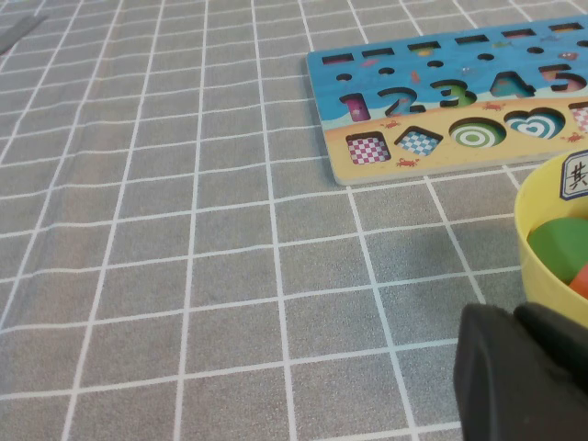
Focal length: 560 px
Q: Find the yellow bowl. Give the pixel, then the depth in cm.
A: (537, 197), 27 cm
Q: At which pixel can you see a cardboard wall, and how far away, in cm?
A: I can't answer that: there isn't a cardboard wall in the photo.
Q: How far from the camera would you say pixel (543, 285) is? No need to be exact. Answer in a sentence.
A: The distance from the camera to pixel (543, 285) is 22 cm.
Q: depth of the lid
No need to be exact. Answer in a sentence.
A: I'd need a view that shows the lid, and this one doesn't.
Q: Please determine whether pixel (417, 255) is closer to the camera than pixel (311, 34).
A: Yep.
